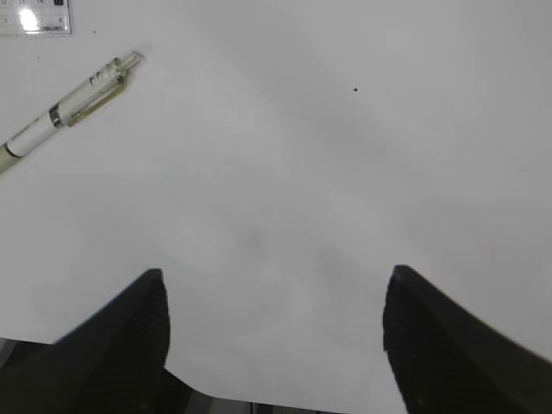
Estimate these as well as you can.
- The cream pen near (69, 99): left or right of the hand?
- Left.
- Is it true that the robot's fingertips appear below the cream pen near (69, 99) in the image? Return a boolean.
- True.
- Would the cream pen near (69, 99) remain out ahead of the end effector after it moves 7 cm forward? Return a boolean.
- True
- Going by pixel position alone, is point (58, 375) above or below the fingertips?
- Below.
